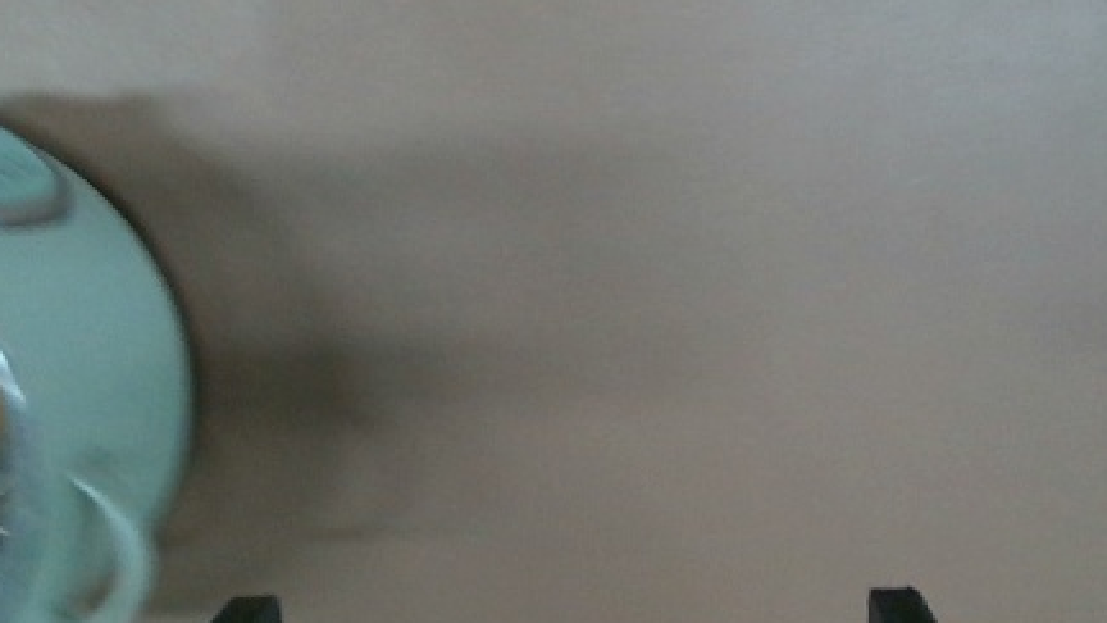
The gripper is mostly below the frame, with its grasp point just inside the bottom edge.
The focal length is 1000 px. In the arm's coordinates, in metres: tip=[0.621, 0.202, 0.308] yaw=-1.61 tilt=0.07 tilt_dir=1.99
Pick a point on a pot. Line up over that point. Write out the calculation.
Pot: pixel (90, 396)
Spot straight below the gripper: (659, 275)
Error right in the image ≈ -0.220 m
Error up in the image ≈ -0.030 m
Image right, in the arm's axes = (cos(yaw), sin(yaw)) = (cos(-1.61), sin(-1.61)) = (-0.039, -0.999)
Image up, in the arm's axes = (-sin(yaw), cos(yaw)) = (0.999, -0.039)
Move = error right * image right + error up * image up = -0.220 * (-0.039, -0.999) + (-0.030) * (0.999, -0.039) = (-0.021, 0.221) m
Target = tip + move = (0.621, 0.202) + (-0.021, 0.221) = (0.600, 0.423) m
Distance to move = sqrt((-0.021)^2 + 0.221^2) = 0.222 m
Lined up to begin with (within 0.02 m)? 0.222 >= 0.02, so no
